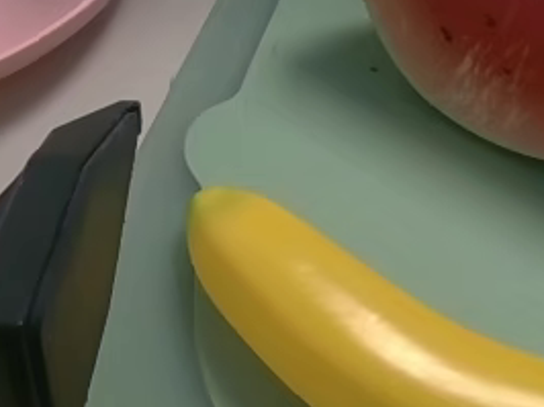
Looking through the camera, the point at (144, 9) is about 28.5cm away.
From the viewpoint of this photo, the point at (215, 148) is 25.2cm away.
Along the optical axis, the point at (180, 367) is offset behind the point at (354, 389) by 3.8cm.
The camera's distance to the point at (199, 129) comes out to 25.6cm.
